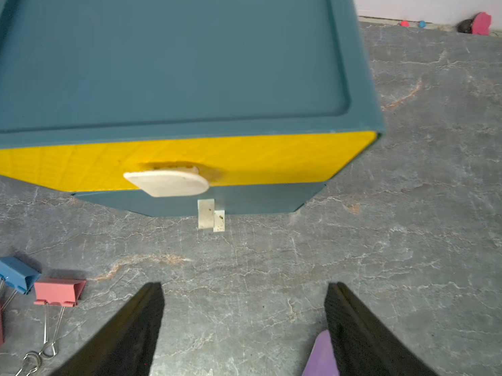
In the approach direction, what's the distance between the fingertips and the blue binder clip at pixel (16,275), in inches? 5.0 inches
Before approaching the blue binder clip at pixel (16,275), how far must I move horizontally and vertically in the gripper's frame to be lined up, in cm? left 27.5 centimeters, down 14.4 centimeters
